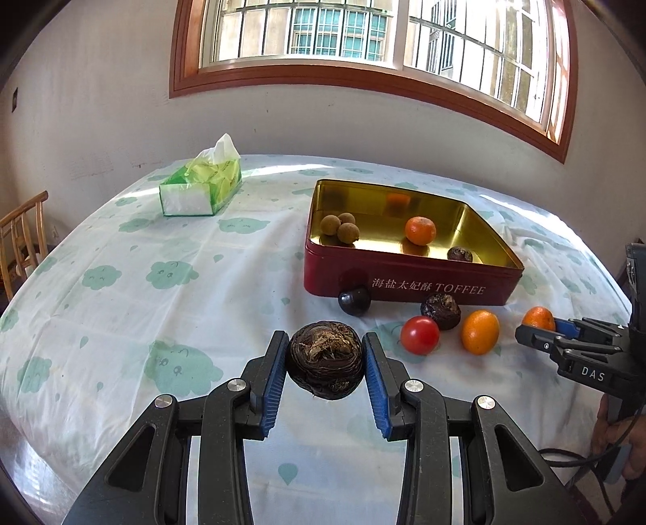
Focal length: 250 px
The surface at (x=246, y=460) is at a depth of 4.3in.
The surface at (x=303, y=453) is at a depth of 4.6in.
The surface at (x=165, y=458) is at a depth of 1.6in.
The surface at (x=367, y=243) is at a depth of 11.8in.
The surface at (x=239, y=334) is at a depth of 7.0in.
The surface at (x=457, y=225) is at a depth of 14.0in.
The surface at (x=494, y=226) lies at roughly 15.7in from the camera.
